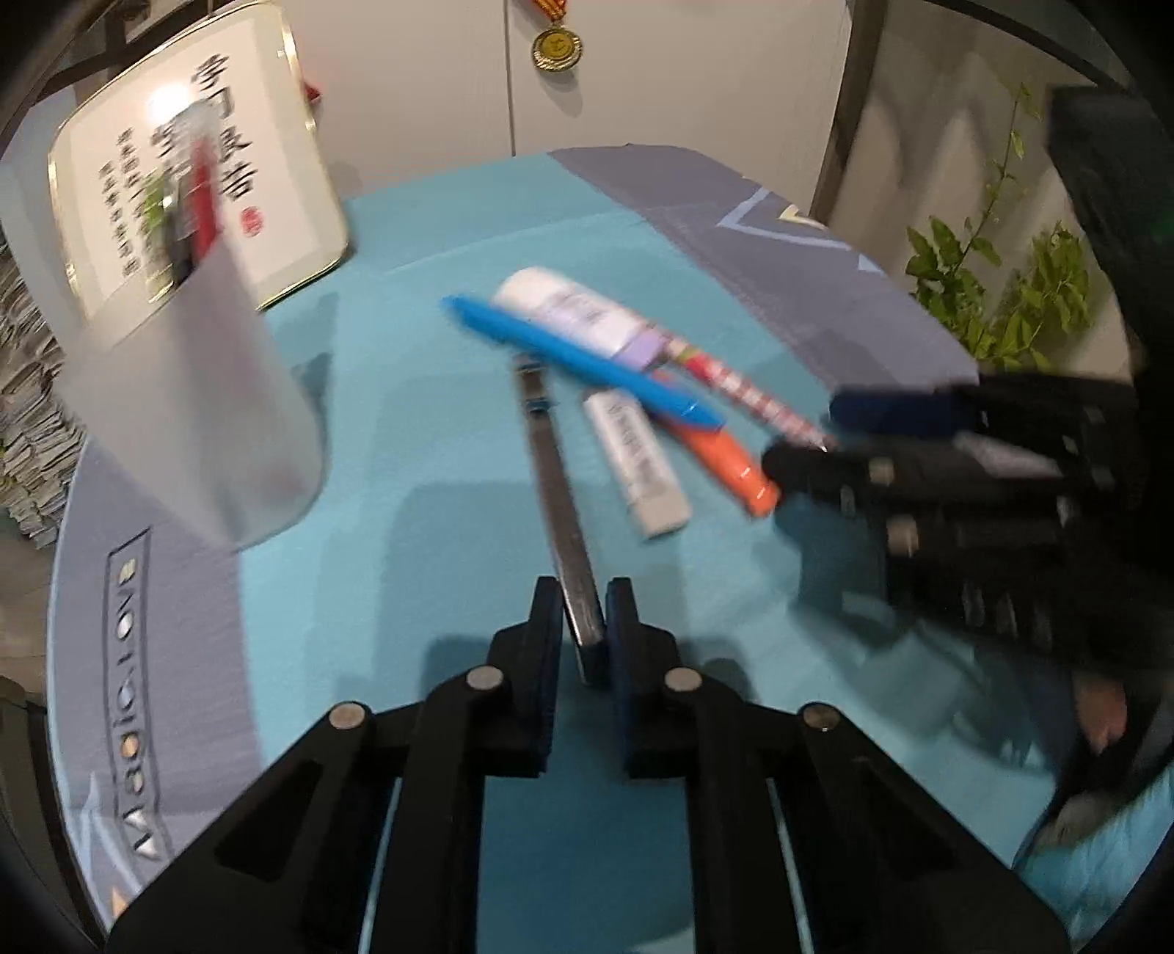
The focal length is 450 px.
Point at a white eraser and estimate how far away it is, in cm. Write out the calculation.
Location: (636, 461)
Edge pixels: (613, 471), (662, 448)
Span in the image = sqrt((662 - 613)^2 + (471 - 448)^2) = 54 px
Actual span ≈ 1.8 cm
Distance from the camera = focal length * actual span / span in the image = 450 * 1.8 / 54 = 15.0 cm
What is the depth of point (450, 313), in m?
0.20
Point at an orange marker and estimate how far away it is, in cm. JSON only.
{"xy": [723, 461], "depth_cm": 14.4}
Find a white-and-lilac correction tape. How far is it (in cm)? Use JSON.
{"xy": [579, 315], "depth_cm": 17.6}
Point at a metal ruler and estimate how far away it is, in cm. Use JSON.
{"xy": [560, 500], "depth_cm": 14.1}
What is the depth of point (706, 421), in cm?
14.4
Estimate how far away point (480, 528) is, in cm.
14.1
